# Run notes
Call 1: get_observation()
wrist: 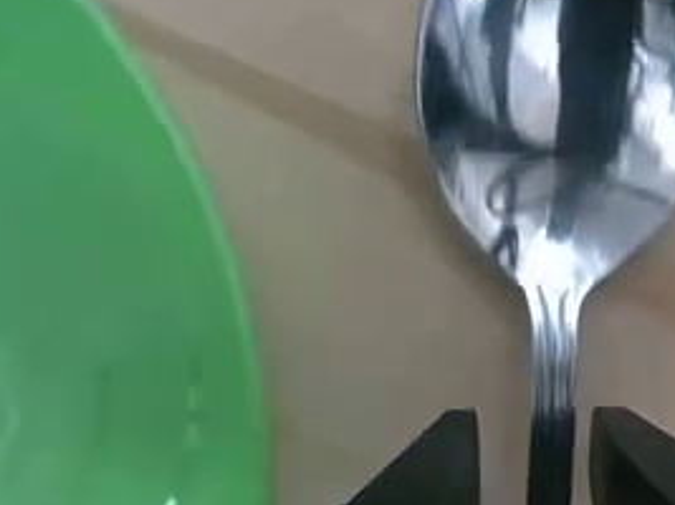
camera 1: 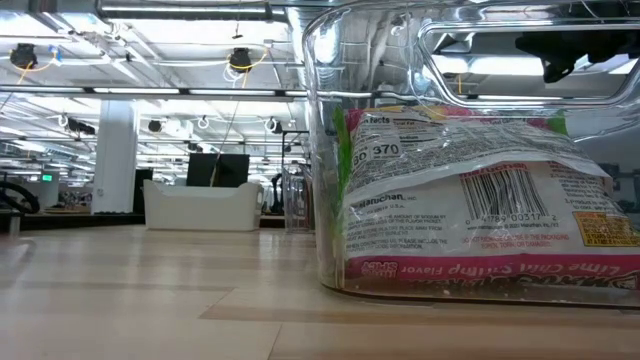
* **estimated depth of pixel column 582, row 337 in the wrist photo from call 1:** 11.1cm
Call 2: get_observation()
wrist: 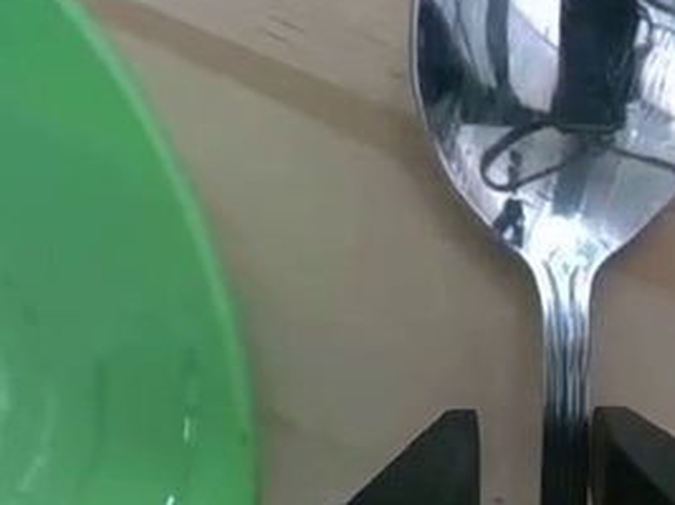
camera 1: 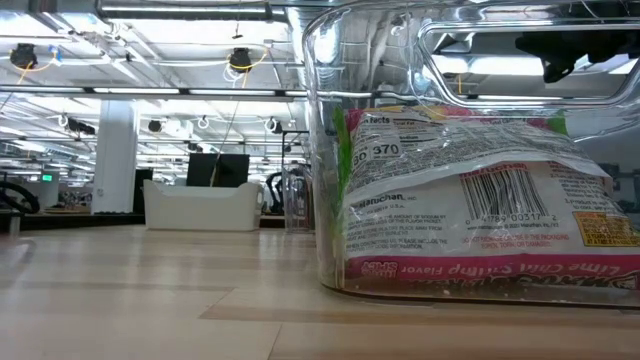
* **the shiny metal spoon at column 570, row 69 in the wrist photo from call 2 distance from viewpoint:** 9.6cm
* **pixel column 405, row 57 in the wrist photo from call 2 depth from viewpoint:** 10.8cm
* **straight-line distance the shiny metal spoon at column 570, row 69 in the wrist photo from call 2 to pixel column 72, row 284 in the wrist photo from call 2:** 6.8cm
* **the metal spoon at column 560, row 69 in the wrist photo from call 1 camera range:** 10.4cm
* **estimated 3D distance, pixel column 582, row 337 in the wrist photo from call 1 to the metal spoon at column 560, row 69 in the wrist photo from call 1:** 3.7cm
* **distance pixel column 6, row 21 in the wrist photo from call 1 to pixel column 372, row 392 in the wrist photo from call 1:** 7.1cm
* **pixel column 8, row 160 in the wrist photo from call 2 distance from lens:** 11.3cm
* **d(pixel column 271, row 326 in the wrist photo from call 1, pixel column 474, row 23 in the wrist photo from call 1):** 4.9cm
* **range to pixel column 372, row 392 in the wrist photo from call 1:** 11.4cm
